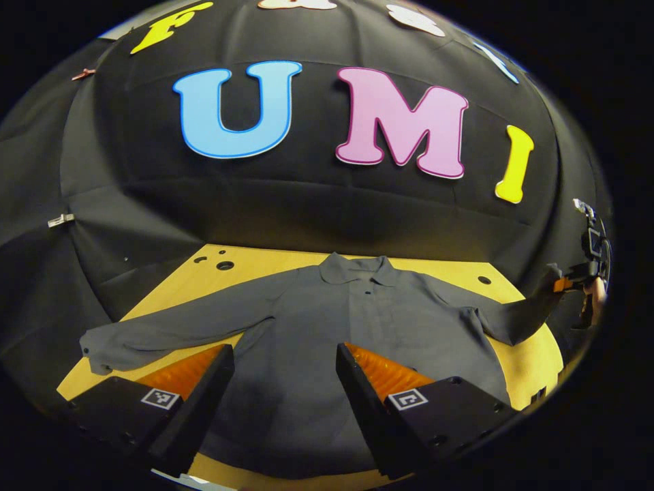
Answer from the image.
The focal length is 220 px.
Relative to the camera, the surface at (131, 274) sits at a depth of 52 cm.
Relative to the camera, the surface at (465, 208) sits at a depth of 56 cm.
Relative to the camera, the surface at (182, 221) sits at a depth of 58 cm.
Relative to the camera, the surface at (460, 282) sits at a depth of 57 cm.
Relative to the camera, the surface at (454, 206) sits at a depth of 56 cm.
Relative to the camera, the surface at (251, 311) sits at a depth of 40 cm.
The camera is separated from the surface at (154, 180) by 48 cm.
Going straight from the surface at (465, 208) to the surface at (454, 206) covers 5 cm.
